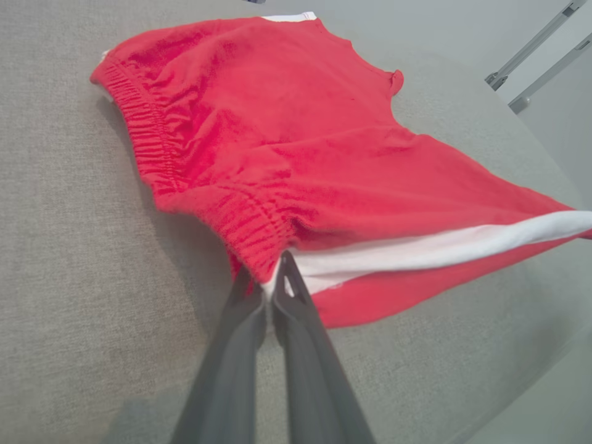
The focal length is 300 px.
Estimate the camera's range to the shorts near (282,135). Approximately 22.2 cm.
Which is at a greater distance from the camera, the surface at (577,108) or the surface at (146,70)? The surface at (577,108) is further away.
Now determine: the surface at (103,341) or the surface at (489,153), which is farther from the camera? The surface at (489,153) sits farther back.
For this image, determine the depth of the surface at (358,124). 27.7 cm, roughly.
